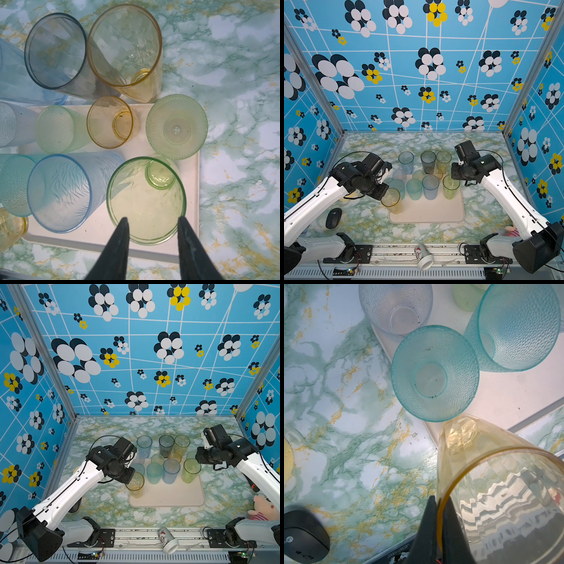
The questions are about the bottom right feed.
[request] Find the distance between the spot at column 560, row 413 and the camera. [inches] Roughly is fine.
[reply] 10 inches
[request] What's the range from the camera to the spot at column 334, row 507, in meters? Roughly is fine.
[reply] 0.30 meters
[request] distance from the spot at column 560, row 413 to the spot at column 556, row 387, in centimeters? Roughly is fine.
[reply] 5 centimeters
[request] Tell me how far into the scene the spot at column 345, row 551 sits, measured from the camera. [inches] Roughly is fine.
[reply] 13 inches
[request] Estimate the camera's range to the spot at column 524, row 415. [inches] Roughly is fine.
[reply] 10 inches
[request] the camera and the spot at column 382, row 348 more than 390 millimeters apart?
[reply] no
